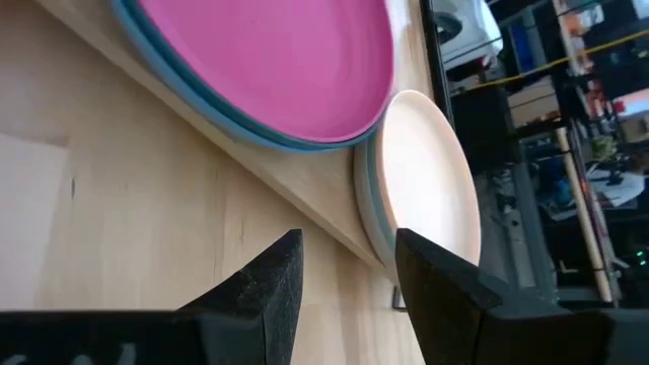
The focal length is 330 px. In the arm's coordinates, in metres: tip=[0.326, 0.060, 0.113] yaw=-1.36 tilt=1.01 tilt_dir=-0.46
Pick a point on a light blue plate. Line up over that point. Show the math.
Light blue plate: pixel (193, 96)
Where the gripper would land: (185, 270)
Gap right in the image ≈ -0.041 m, after correcting for the viewing angle (in raw pixels, the point is right of the landing spot)
Gap up in the image ≈ 0.064 m
Image right, in the arm's axes = (cos(yaw), sin(yaw)) = (cos(-1.36), sin(-1.36)) = (0.209, -0.978)
Image up, in the arm's axes = (-sin(yaw), cos(yaw)) = (0.978, 0.209)
Move = gap right × image right + gap up × image up = -0.041 × (0.209, -0.978) + 0.064 × (0.978, 0.209) = (0.054, 0.053) m
Target = tip + move = (0.326, 0.060) + (0.054, 0.053) = (0.380, 0.113) m
Length of the move = √(0.054² + 0.053²) = 0.076 m
Already lined up (within 0.02 m)? 0.076 ≥ 0.02, so no
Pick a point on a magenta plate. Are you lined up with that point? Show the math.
Magenta plate: pixel (274, 61)
Where the gripper would land: (185, 270)
Gap right in the image ≈ 0.002 m
Gap up in the image ≈ 0.112 m
Image right, in the arm's axes = (cos(yaw), sin(yaw)) = (cos(-1.36), sin(-1.36)) = (0.209, -0.978)
Image up, in the arm's axes = (-sin(yaw), cos(yaw)) = (0.978, 0.209)
Move = gap right × image right + gap up × image up = 0.002 × (0.209, -0.978) + 0.112 × (0.978, 0.209) = (0.110, 0.021) m
Target = tip + move = (0.326, 0.060) + (0.110, 0.021) = (0.436, 0.081) m
Length of the move = √(0.110² + 0.021²) = 0.112 m
Lined up (within 0.02 m)? 0.112 ≥ 0.02, so no
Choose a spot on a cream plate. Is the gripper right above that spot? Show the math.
Cream plate: pixel (431, 188)
Where the gripper would land: (185, 270)
Gap right in the image ≈ 0.211 m
Gap up in the image ≈ 0.093 m
Image right, in the arm's axes = (cos(yaw), sin(yaw)) = (cos(-1.36), sin(-1.36)) = (0.209, -0.978)
Image up, in the arm's axes = (-sin(yaw), cos(yaw)) = (0.978, 0.209)
Move = gap right × image right + gap up × image up = 0.211 × (0.209, -0.978) + 0.093 × (0.978, 0.209) = (0.135, -0.187) m
Target = tip + move = (0.326, 0.060) + (0.135, -0.187) = (0.461, -0.127) m
Length of the move = √(0.135² + (-0.187)²) = 0.231 m
Lined up (within 0.02 m)? 0.231 ≥ 0.02, so no
